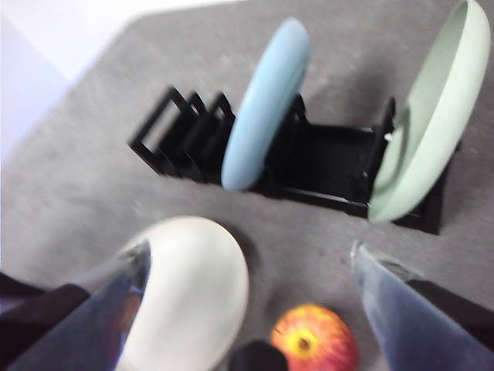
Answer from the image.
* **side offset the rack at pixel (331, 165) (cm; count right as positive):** 9.9
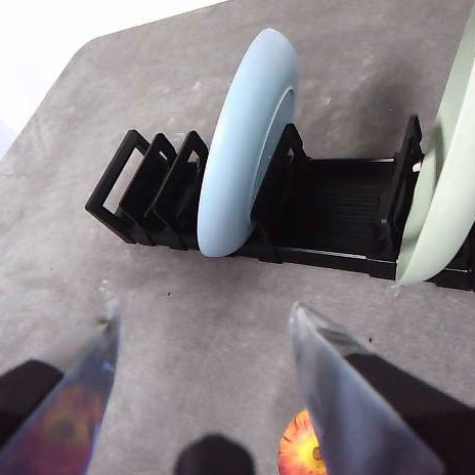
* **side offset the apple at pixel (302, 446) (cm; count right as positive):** 6.0
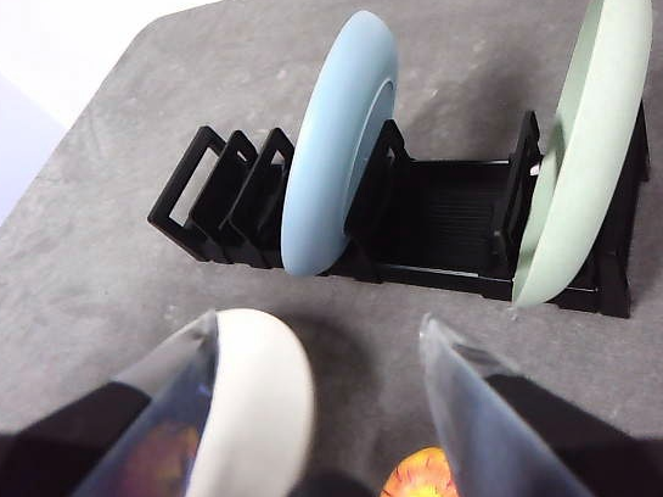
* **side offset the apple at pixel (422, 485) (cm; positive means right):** 5.3
